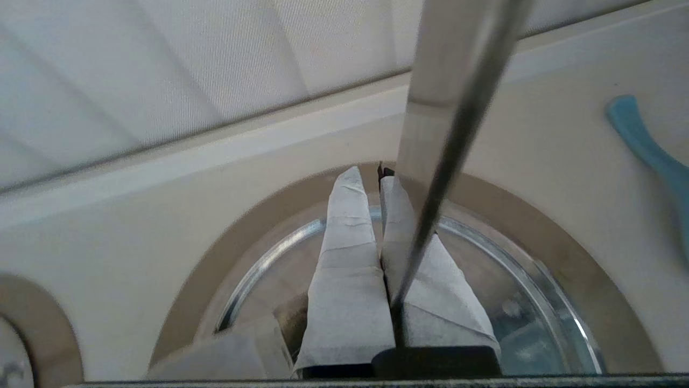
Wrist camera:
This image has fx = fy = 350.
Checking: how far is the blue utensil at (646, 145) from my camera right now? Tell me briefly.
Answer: The blue utensil at (646, 145) sits about 24.8 cm away.
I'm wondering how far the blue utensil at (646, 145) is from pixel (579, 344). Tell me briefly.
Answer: Approximately 15.4 cm.
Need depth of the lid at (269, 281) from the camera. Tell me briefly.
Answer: Roughly 25.4 cm from the viewpoint.
